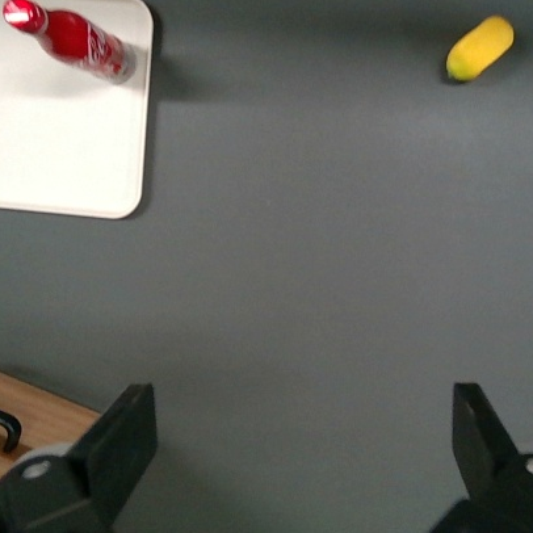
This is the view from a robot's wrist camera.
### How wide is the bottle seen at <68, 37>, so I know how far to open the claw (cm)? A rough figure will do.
5 cm.

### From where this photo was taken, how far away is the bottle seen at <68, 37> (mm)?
480 mm.

